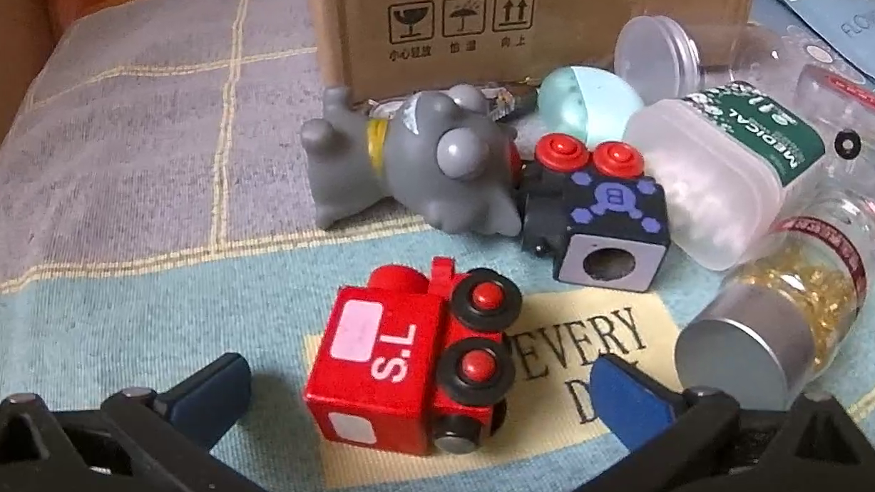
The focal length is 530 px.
Query: How broad is the red toy train? In mm, please. Answer in JSON.
Result: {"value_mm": 49}
Query: depth from camera for the grey rubber animal at (441, 157)
In mm, please. Answer in JSON.
Result: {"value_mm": 162}
Query: At what distance from the camera does the red toy train appear? In mm, please. Answer in JSON.
Result: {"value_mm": 124}
